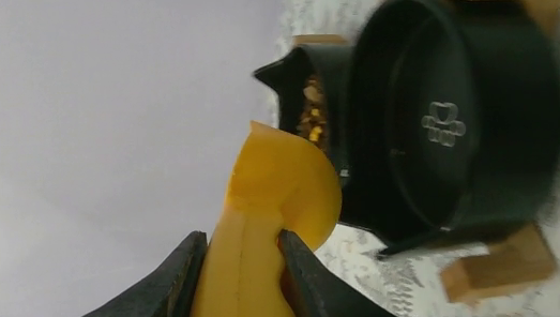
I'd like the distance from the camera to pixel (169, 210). approx. 33.0 inches
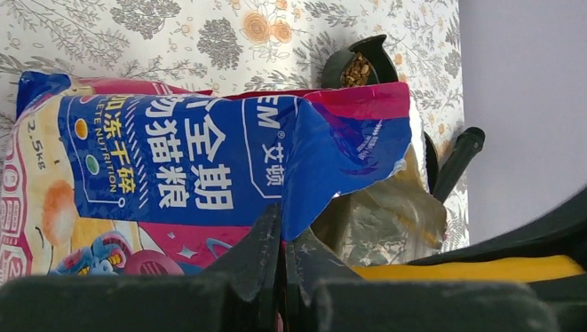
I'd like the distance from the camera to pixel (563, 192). approx. 27.4 inches
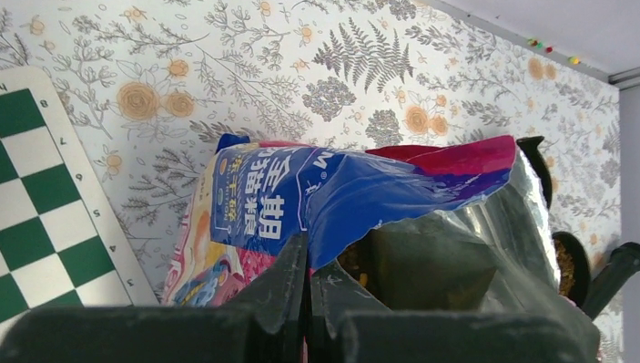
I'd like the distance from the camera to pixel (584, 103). approx. 29.2 inches
